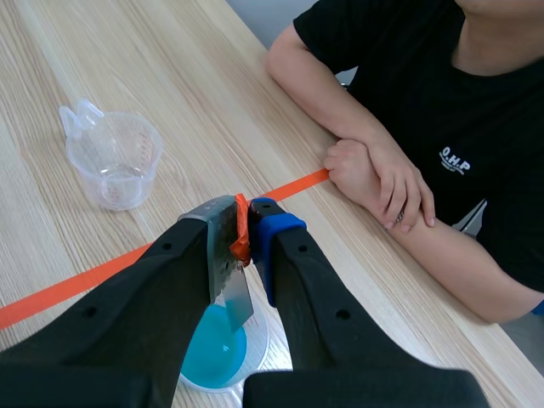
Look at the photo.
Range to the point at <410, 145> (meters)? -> 0.573 meters
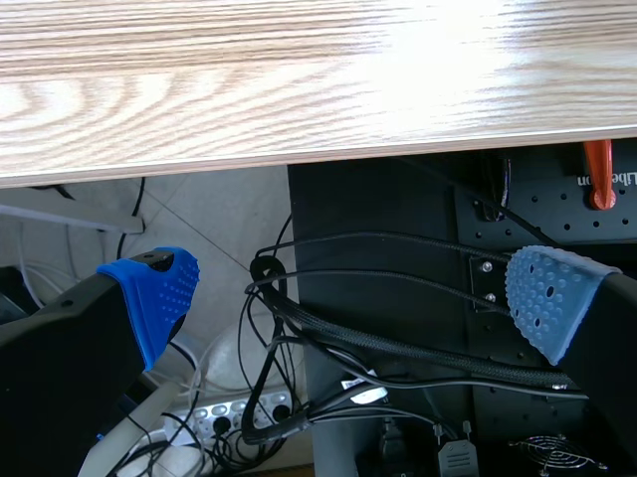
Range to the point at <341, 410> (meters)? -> 0.357 meters
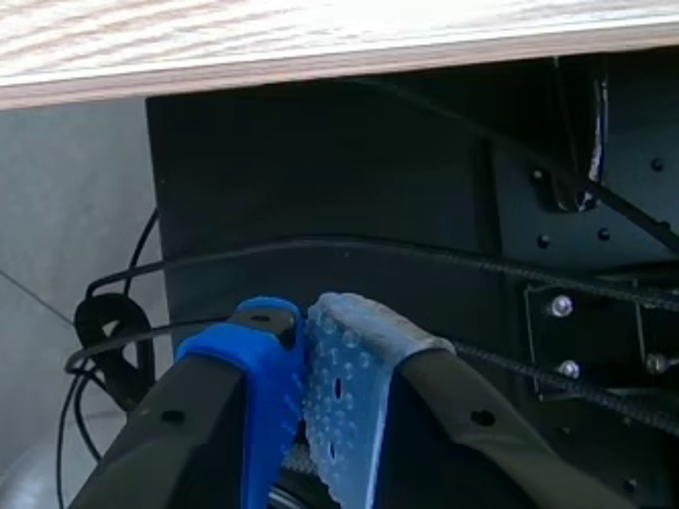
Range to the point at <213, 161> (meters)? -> 0.365 meters
